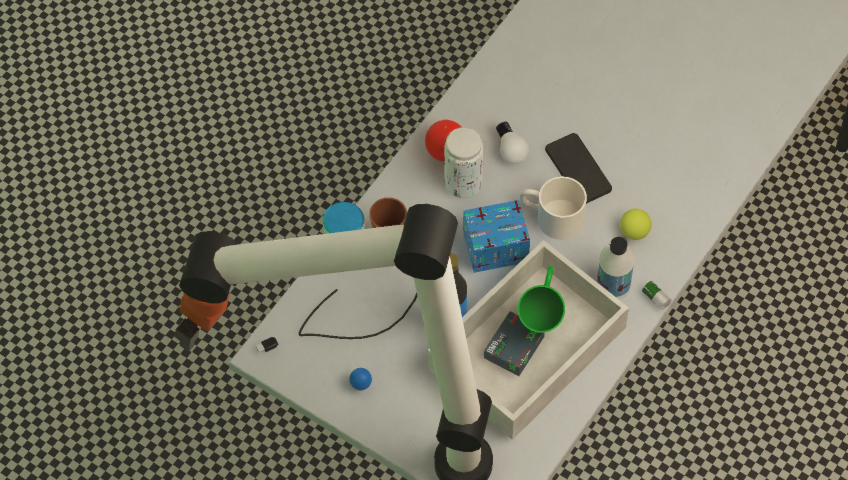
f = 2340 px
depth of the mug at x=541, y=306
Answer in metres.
4.11 meters.
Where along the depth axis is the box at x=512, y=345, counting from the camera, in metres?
Close to 4.10 meters.
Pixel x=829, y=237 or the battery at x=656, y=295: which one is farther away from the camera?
Pixel x=829, y=237 sits farther back.
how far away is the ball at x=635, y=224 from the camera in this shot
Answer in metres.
The camera is 4.20 meters from the ball at x=635, y=224.
